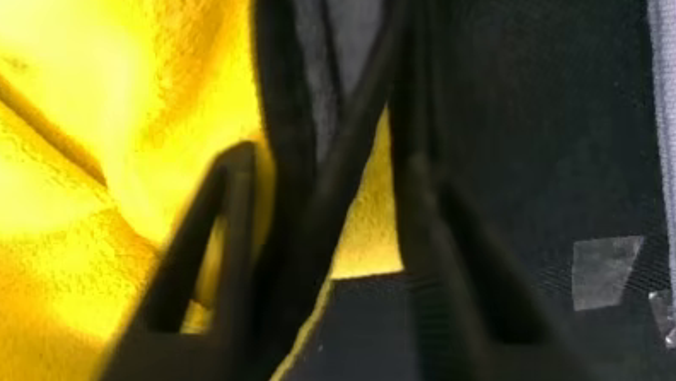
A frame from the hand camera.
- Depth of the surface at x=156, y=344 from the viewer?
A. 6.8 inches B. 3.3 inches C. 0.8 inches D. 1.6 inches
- B
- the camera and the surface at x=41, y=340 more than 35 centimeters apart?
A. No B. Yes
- A
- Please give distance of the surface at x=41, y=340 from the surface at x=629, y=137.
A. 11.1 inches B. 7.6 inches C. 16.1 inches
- B
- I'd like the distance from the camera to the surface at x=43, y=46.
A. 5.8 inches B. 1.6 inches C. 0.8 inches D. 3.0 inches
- A
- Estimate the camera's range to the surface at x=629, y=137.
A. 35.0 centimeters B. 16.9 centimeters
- B
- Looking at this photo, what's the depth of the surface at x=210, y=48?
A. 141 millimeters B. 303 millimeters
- A
